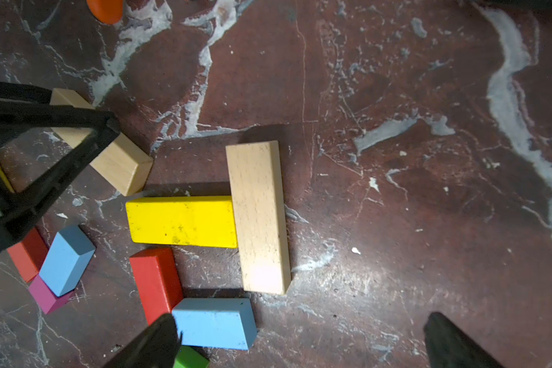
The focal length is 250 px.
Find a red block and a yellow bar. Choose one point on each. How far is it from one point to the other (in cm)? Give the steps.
Red block: at (152, 264), depth ≈ 18.9 cm
Yellow bar: at (189, 220), depth ≈ 17.1 cm
Gap across the image ≈ 4.9 cm
Depth gap = 18.9 − 17.1 = 1.8 cm
Straight-line distance = √(gap across the image² + depth gap²) = √(4.9² + 1.8²) = 5.2 cm
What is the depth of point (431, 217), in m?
0.138
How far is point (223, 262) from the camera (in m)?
0.188
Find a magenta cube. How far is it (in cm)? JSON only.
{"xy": [49, 301], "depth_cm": 23.9}
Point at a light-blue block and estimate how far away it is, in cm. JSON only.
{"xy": [214, 321], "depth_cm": 18.0}
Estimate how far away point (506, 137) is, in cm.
12.2
